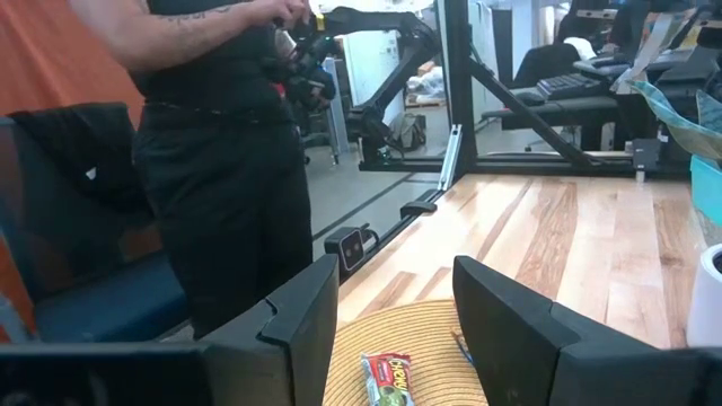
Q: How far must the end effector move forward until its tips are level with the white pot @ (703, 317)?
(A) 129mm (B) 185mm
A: A
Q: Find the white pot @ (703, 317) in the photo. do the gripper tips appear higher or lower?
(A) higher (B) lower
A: A
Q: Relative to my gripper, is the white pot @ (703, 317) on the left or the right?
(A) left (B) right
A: B
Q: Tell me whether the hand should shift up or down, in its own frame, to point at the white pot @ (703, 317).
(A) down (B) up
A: A
